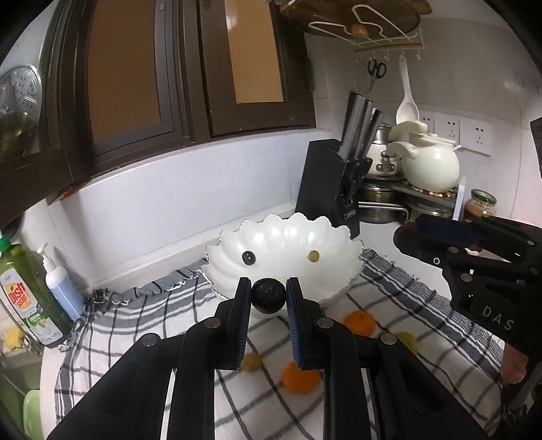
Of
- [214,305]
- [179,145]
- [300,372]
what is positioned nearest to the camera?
[300,372]

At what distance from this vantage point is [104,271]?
35.1 cm

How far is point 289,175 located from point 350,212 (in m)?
0.20

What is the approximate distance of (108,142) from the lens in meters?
0.40

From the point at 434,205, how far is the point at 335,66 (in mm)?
509

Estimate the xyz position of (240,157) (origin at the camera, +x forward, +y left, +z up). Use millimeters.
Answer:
(470, 71, 145)

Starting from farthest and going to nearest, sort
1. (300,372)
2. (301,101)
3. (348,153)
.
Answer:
(301,101) → (348,153) → (300,372)

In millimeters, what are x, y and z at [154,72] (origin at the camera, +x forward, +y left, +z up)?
(398, 311, 406)

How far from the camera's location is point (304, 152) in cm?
57.4

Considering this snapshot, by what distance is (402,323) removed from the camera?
0.25 m

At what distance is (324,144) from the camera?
421 millimetres

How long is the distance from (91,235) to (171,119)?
0.35 metres

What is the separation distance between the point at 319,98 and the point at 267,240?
487 millimetres

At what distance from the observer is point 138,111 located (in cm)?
41.9

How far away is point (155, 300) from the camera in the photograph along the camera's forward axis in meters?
0.35

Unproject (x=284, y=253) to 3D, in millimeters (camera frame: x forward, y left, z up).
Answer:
(455, -30, -72)

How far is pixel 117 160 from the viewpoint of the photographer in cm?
40.8

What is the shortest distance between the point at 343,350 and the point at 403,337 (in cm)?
21.5

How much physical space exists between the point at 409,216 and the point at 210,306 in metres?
0.52

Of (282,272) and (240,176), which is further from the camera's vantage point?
(240,176)

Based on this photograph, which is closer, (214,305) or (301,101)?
(214,305)

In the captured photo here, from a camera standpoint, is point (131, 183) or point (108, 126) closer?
point (131, 183)

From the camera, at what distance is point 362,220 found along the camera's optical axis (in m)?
0.56
